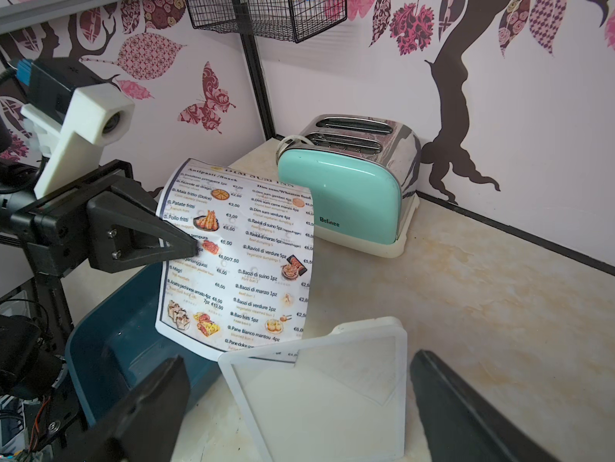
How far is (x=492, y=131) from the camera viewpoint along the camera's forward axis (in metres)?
0.494

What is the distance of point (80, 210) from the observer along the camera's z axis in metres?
0.185

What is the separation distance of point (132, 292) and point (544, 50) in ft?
2.577

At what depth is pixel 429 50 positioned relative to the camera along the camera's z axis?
1.588 feet

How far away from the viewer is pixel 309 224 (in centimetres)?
23.5

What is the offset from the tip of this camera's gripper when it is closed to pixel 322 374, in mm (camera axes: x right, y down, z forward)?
(16, 78, 152)

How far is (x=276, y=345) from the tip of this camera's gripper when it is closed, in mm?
143

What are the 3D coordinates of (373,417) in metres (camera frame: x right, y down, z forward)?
(0.069, 0.184, 0.283)

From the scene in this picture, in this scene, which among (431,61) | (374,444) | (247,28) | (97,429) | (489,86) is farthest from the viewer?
(247,28)

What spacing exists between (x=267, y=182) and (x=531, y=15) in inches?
18.18

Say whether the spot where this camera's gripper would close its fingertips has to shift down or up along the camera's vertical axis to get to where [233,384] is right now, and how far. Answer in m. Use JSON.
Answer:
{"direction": "down", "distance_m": 0.088}

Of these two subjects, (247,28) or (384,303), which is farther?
(247,28)

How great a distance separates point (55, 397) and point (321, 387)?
18.76 inches

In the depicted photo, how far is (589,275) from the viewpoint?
1.467ft

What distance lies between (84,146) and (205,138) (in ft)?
2.240

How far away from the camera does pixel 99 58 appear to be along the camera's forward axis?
1.850ft

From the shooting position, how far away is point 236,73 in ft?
2.601

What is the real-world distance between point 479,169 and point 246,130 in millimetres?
709

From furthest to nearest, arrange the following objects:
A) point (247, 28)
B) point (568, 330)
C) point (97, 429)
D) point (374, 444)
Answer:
point (247, 28) → point (568, 330) → point (374, 444) → point (97, 429)

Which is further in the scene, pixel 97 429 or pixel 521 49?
pixel 521 49

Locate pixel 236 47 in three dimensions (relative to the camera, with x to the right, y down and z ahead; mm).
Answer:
(-217, -519, 759)

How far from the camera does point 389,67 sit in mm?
546

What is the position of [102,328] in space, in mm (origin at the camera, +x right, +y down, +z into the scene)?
(-372, 165, 461)

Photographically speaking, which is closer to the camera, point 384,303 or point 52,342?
point 384,303

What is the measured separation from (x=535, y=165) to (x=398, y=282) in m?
0.315

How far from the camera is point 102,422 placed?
65 mm

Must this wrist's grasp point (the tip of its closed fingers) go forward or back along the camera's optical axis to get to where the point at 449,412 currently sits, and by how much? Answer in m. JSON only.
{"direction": "back", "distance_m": 0.020}
